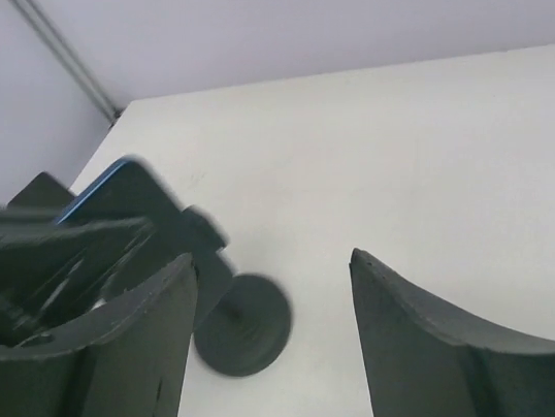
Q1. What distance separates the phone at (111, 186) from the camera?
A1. 8.9in

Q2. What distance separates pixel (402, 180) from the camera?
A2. 19.0in

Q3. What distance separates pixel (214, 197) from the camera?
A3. 22.7in

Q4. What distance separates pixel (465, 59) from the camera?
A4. 23.0in

